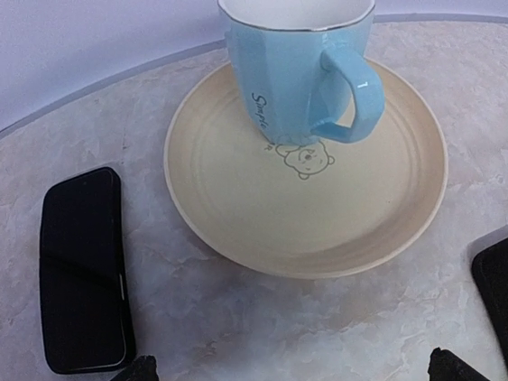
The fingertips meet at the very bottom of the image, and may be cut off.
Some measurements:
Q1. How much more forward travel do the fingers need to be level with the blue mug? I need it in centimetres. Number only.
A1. 9

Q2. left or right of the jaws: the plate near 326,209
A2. right

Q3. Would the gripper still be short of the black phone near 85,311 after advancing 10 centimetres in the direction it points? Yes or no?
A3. no

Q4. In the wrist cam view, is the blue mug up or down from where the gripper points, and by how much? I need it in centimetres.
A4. up: 10

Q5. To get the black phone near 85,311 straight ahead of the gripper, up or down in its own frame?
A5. down

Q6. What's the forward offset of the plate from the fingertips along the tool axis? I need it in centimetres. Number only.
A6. 13

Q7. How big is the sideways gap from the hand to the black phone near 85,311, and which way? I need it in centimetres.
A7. left: 14

